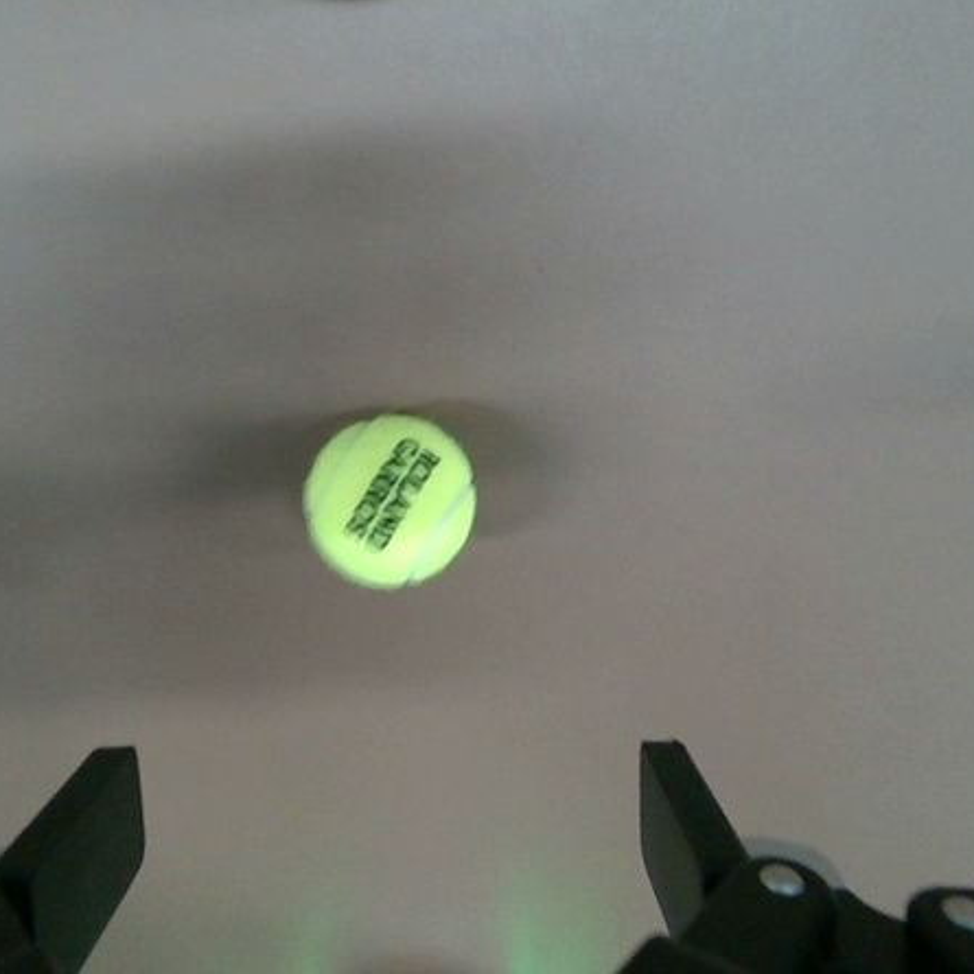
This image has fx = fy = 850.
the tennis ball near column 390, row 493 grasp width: 6.8 centimetres
